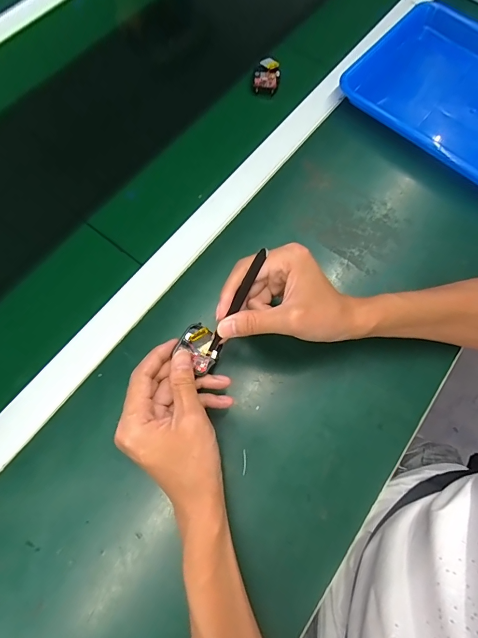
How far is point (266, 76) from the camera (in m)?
0.511
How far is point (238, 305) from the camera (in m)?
0.312
